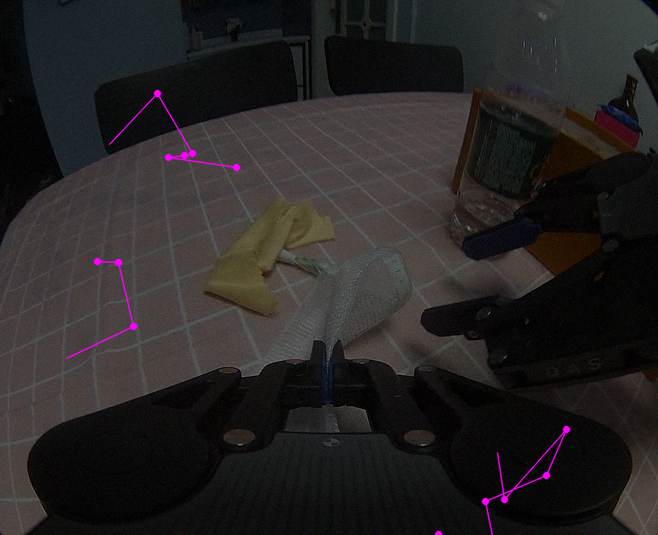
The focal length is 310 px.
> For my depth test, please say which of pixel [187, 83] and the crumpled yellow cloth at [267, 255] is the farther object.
pixel [187, 83]
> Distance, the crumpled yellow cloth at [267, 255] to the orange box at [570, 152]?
9.5 inches
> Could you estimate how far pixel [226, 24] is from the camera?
59.1 inches
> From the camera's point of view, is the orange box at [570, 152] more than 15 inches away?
no
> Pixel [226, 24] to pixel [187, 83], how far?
70.3 inches
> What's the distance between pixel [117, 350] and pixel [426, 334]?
8.0 inches
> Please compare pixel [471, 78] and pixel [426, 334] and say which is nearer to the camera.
pixel [426, 334]
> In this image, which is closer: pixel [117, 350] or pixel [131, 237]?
pixel [117, 350]
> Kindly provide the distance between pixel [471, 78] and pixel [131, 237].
42.3 inches
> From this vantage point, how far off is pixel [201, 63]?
17.2 inches
